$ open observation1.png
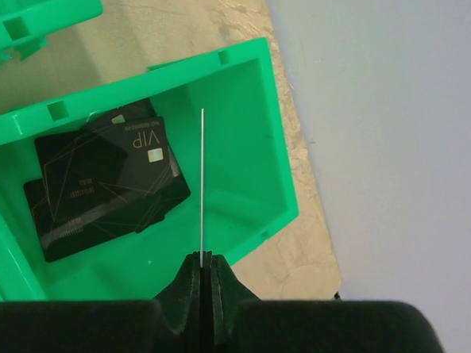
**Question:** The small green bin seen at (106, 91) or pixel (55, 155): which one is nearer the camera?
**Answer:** The small green bin seen at (106, 91)

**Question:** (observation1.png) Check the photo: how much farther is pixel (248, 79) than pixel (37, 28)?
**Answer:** Approx. 3.5 inches

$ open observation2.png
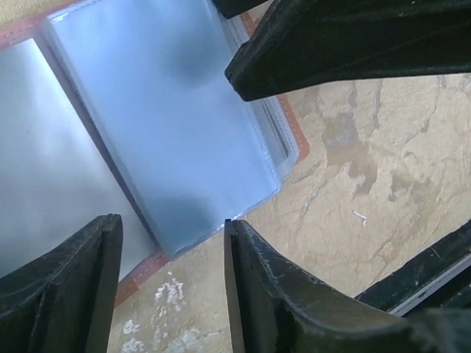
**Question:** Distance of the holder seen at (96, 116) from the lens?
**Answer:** Approx. 5.5 inches

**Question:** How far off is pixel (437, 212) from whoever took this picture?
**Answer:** Approx. 10.7 inches

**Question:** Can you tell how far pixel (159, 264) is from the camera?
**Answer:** Approx. 6.5 inches

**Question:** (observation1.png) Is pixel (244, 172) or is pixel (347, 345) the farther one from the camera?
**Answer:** Pixel (244, 172)

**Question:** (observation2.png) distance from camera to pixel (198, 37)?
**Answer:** Approx. 5.9 inches

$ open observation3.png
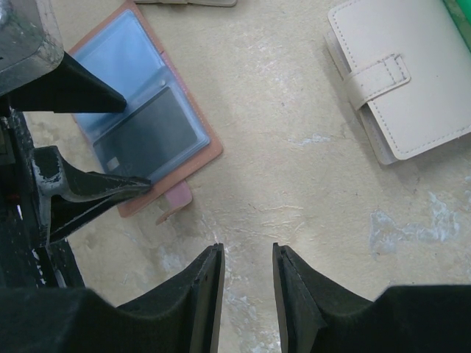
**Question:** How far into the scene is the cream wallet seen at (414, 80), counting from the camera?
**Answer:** Approx. 7.2 inches

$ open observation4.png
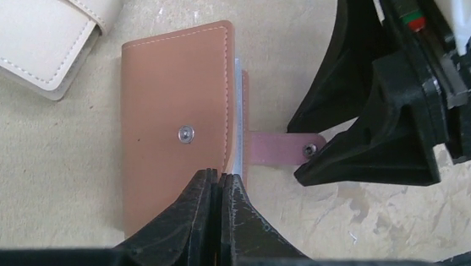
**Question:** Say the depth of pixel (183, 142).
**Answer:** Approx. 6.8 inches

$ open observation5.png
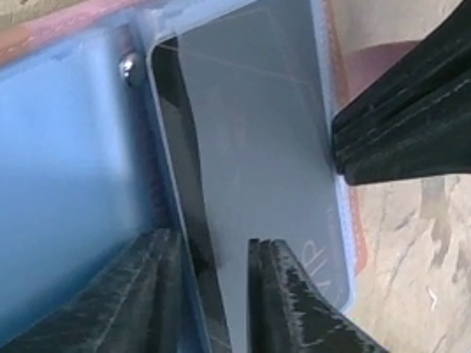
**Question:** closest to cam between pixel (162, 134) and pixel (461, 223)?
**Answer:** Pixel (162, 134)

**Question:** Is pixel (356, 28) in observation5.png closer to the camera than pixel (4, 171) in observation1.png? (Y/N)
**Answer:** N

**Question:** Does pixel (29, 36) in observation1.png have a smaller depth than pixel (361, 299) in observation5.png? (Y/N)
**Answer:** Y

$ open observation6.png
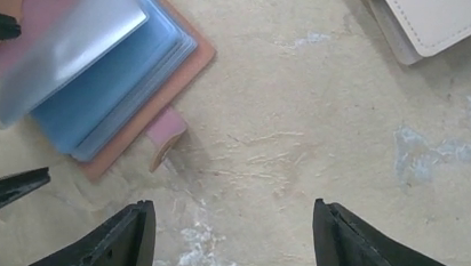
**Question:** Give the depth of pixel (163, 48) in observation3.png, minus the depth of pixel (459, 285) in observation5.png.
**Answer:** -2.1 inches

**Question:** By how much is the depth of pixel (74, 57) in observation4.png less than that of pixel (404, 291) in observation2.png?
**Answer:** 3.5 inches

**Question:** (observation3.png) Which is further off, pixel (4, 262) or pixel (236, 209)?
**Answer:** Pixel (4, 262)

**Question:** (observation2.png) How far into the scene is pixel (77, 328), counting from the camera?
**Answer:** Approx. 3.8 inches

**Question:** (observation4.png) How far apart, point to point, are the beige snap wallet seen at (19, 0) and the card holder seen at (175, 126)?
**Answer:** Approx. 3.5 inches

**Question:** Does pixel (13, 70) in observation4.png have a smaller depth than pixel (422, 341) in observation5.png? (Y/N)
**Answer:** Y

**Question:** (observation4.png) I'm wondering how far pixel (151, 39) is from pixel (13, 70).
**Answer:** Approx. 2.5 inches

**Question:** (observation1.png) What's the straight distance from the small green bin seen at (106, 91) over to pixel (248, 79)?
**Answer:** Approx. 3.7 inches

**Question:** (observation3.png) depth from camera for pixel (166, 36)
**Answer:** Approx. 10.8 inches

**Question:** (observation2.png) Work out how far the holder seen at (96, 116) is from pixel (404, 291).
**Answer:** Approx. 8.3 inches

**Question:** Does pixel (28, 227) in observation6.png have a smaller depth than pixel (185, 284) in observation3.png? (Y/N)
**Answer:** N

